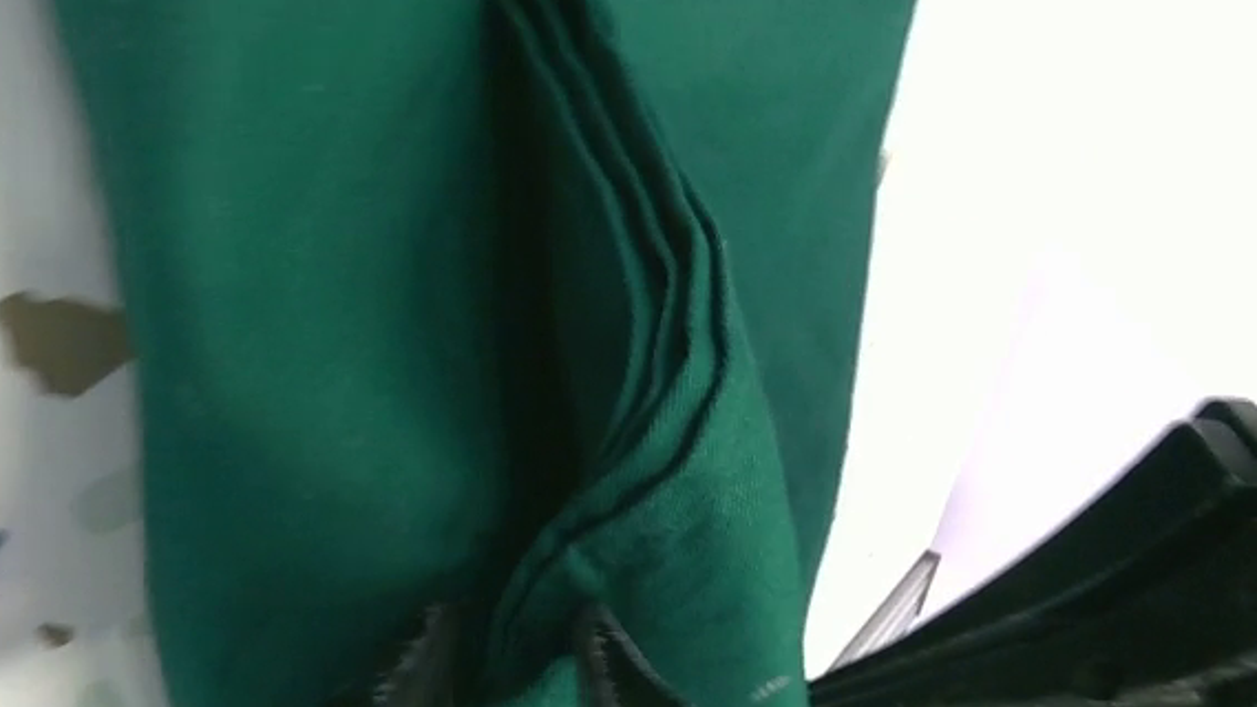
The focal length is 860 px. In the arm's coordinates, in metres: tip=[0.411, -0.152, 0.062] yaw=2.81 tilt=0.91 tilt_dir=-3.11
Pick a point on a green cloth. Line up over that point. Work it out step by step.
Green cloth: pixel (493, 255)
Going straight down, the gripper lands at: (516, 613)
Error right in the image ≈ 0.028 m, ignoring height (the point only appears left of the landing spot because of the viewpoint)
Error up in the image ≈ 0.050 m
Image right, in the arm's axes = (cos(yaw), sin(yaw)) = (cos(2.81), sin(2.81)) = (-0.946, 0.326)
Image up, in the arm's axes = (-sin(yaw), cos(yaw)) = (-0.326, -0.946)
Move = error right × image right + error up × image up = 0.028 × (-0.946, 0.326) + 0.050 × (-0.326, -0.946) = (-0.043, -0.038) m
New position = tip + move = (0.411, -0.152) + (-0.043, -0.038) = (0.368, -0.190) m
Length of the move = √((-0.043)² + (-0.038)²) = 0.057 m
Lined up to begin with (within 0.02 m)? 0.057 ≥ 0.02, so no
